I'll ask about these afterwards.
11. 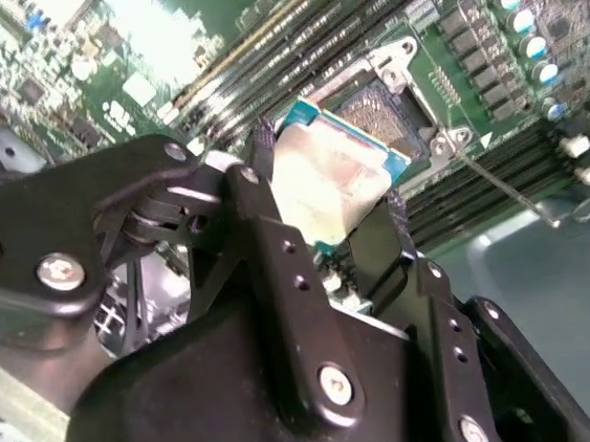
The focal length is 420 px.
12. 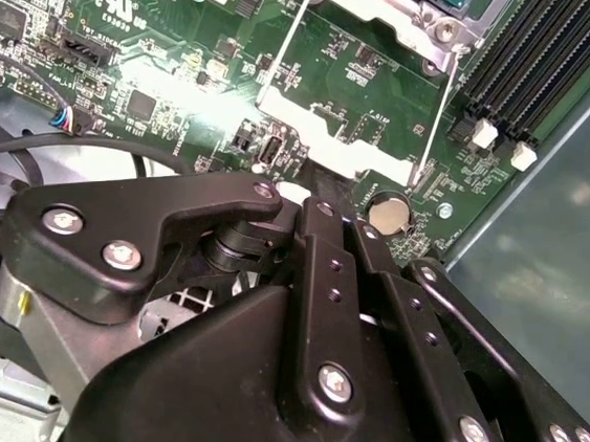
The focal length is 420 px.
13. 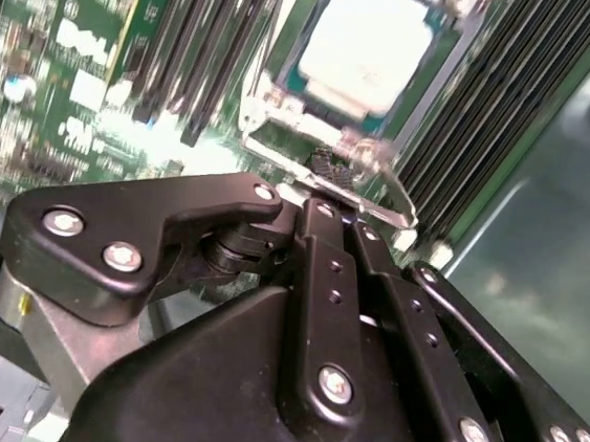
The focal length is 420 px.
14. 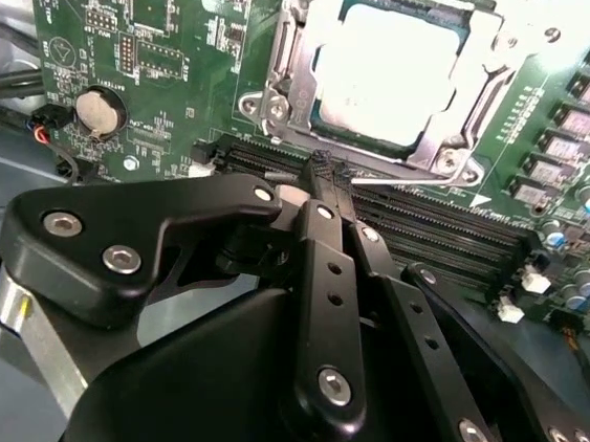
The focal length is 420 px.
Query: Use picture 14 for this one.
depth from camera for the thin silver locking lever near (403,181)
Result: Close to 175 millimetres.
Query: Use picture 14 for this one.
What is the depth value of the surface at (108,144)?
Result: It's 196 millimetres away.
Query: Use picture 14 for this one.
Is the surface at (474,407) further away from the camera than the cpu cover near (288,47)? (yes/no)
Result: no
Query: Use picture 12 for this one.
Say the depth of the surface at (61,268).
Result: I'd say 64 millimetres.
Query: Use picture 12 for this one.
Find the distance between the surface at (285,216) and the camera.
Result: 124 millimetres, roughly.
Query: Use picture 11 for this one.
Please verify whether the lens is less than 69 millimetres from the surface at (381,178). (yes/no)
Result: no
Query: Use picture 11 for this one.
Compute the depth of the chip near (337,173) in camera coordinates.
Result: It's roughly 140 millimetres from the lens.
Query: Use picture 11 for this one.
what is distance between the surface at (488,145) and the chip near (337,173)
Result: About 120 millimetres, straight-line.
